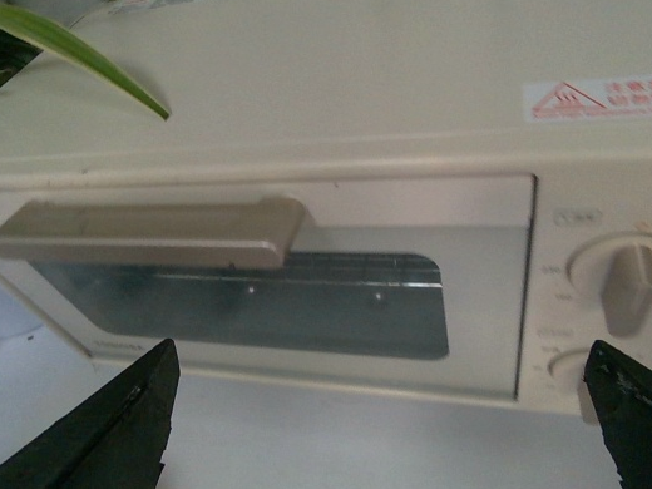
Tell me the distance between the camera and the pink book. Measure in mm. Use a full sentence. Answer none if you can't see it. none
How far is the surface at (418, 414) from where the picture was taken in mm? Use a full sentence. The z-distance from the camera to the surface at (418, 414) is 317 mm.
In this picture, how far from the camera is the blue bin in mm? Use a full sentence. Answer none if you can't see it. none
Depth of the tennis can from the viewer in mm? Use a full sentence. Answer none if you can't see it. none
